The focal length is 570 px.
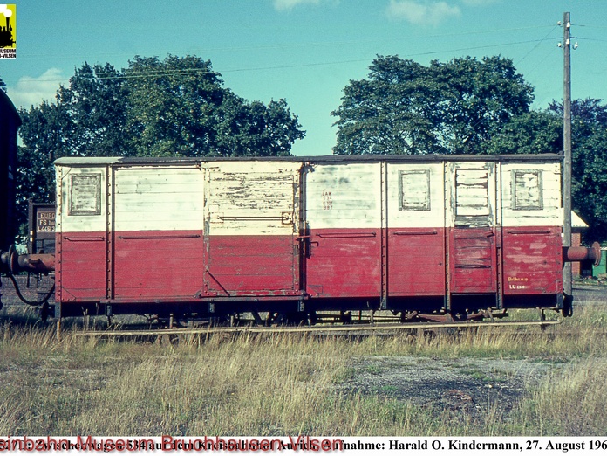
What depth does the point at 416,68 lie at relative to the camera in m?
42.4

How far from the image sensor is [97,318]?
577 inches

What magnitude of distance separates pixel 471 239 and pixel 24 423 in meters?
8.05

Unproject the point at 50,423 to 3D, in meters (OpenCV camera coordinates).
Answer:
(-2.67, 2.06, 6.07)

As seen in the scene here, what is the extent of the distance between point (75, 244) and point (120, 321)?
359 centimetres

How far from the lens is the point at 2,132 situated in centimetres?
1326

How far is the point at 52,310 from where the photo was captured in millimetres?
14990

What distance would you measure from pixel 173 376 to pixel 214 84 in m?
34.0

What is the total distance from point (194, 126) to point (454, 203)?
27.0 m

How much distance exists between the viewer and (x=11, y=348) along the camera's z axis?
10.2 metres

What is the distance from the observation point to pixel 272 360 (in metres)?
9.12

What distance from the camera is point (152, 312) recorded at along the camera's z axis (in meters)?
11.2

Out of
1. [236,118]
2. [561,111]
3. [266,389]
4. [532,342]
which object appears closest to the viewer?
[266,389]

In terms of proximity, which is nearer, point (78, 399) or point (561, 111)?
point (78, 399)

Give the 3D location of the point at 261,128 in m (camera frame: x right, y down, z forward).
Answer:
(-3.01, -7.06, 40.76)

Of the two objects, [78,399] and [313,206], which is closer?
[78,399]

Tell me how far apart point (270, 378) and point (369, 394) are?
135 cm

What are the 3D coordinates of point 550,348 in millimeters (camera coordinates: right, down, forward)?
(4541, 2218, 10431)

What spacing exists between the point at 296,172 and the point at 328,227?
3.98ft

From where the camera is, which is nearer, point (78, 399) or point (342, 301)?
point (78, 399)

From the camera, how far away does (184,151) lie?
33161mm

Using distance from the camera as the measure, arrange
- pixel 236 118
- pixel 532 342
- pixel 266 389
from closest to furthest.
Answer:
1. pixel 266 389
2. pixel 532 342
3. pixel 236 118

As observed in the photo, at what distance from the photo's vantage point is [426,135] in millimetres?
38482
